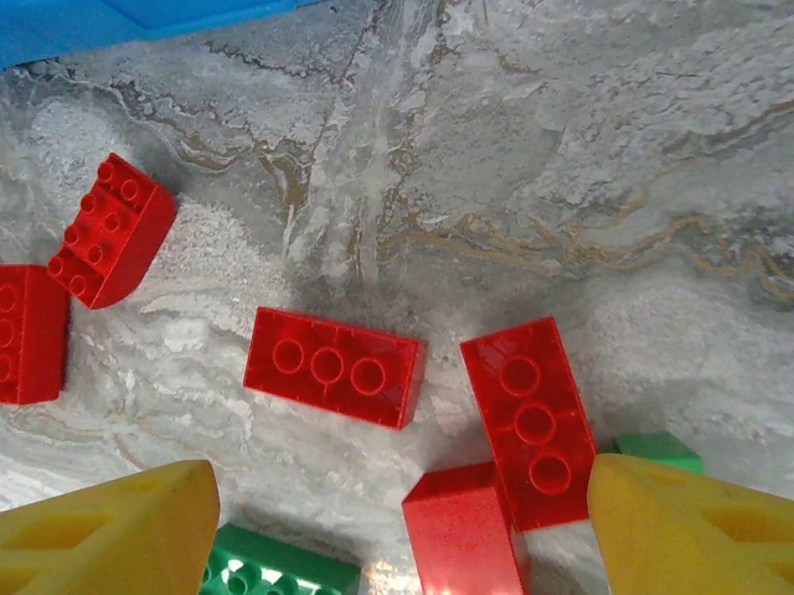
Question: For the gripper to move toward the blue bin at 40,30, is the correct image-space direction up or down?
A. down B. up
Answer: B

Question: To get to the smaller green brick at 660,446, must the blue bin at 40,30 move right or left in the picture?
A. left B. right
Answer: B

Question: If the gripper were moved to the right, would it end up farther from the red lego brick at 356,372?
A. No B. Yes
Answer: B

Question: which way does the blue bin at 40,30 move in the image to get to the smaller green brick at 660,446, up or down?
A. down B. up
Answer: A

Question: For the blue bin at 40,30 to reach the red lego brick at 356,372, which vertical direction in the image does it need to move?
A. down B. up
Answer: A

